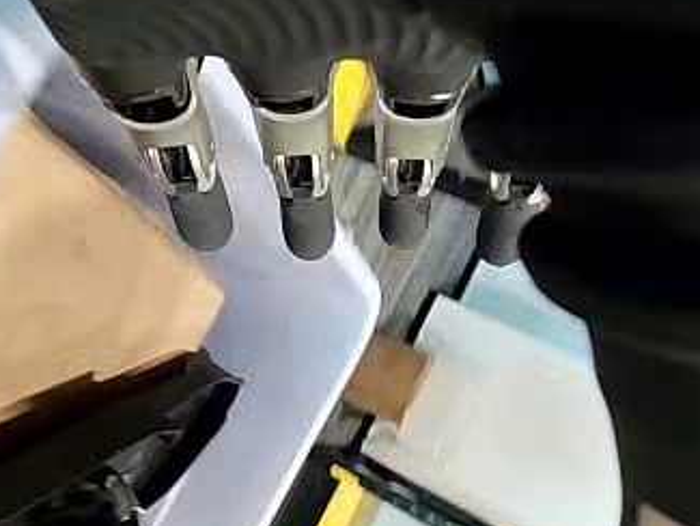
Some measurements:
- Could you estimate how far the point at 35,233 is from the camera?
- 31.8 centimeters
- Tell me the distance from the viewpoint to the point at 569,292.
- 6.8 centimeters
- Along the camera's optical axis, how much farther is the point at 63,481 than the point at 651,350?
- 28.4 centimeters
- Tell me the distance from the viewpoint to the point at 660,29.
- 5.5 centimeters
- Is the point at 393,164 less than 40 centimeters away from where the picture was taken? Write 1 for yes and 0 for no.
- 1
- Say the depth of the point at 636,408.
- 6.5 centimeters
